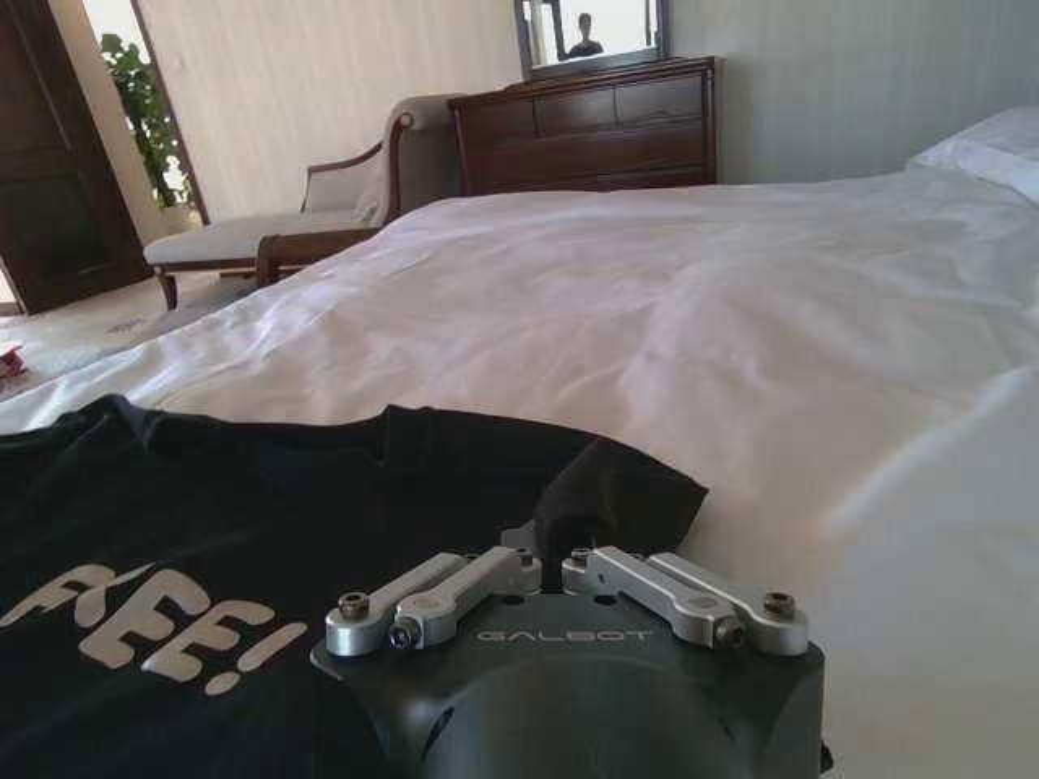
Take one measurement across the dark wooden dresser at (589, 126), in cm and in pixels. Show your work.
Real size: about 112.7 cm
Endpoints: (456, 133), (714, 120)
Apparent size = sqrt((714 - 456)^2 + (133 - 120)^2) = 258 px
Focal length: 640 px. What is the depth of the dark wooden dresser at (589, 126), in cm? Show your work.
Distance = focal length * real size / apparent size = 640 * 112.7 / 258 = 279.6 cm
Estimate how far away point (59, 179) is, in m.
4.16
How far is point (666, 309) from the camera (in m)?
0.59
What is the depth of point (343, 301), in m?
0.78
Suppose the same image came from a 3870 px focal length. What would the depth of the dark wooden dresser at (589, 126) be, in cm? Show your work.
Distance = focal length * real size / apparent size = 3870 * 112.7 / 258 = 1690.5 cm
